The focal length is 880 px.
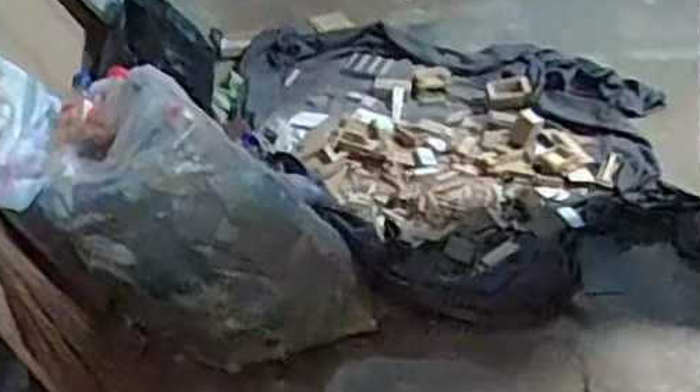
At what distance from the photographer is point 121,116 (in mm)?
1504

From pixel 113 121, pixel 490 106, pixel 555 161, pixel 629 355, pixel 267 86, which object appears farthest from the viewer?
pixel 267 86

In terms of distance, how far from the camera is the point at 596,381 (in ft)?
5.299

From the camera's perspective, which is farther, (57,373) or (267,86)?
(267,86)

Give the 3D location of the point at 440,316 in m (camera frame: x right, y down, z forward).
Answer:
(0.180, 0.239, 1.730)

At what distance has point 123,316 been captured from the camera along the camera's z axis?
1562 mm

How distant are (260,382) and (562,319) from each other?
604mm

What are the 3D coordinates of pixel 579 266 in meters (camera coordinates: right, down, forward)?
(0.486, 0.149, 1.822)

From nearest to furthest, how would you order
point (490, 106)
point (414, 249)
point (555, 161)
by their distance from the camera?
1. point (414, 249)
2. point (555, 161)
3. point (490, 106)

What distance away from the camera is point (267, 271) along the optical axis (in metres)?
1.631

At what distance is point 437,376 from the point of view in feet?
5.373

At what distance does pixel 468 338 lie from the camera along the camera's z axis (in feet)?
5.560

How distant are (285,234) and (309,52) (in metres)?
1.109

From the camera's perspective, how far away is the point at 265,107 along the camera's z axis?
8.406 feet

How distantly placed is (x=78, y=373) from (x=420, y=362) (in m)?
0.610

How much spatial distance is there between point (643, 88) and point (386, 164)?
798 millimetres

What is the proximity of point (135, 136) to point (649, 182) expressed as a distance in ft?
3.968

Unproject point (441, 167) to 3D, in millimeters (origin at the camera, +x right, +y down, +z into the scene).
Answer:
(223, -69, 2114)

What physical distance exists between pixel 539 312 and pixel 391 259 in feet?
1.048

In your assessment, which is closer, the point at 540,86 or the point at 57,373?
the point at 57,373

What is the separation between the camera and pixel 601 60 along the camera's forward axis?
246.4cm

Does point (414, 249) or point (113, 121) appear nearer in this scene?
point (113, 121)

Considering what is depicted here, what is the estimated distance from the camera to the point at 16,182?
1.514m
